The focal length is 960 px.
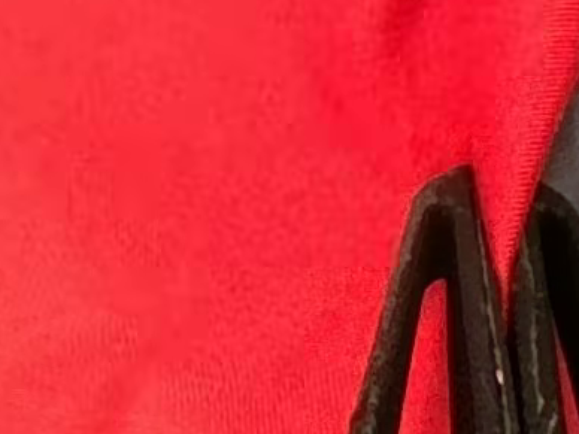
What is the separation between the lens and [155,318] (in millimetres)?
127

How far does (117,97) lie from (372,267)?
3.9 cm

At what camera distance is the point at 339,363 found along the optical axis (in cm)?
12.2

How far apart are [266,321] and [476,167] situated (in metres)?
0.033

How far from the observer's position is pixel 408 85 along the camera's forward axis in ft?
0.383

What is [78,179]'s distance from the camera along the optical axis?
5.01 inches

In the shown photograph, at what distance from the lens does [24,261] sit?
0.131 metres

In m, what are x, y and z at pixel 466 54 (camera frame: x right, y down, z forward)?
(0.021, -0.019, 0.113)

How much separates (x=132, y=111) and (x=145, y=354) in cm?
3.1

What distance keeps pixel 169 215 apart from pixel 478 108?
4.1 centimetres

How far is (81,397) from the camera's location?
131 mm

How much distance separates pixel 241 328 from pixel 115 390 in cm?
1.9

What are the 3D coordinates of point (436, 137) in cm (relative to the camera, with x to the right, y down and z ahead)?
(1.8, -1.0, 11.6)

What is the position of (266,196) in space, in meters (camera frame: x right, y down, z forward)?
(-0.003, -0.003, 0.122)

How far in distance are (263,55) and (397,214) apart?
1.01 inches

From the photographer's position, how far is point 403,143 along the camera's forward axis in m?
0.117

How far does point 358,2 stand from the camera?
0.116 metres

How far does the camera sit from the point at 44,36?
127 mm
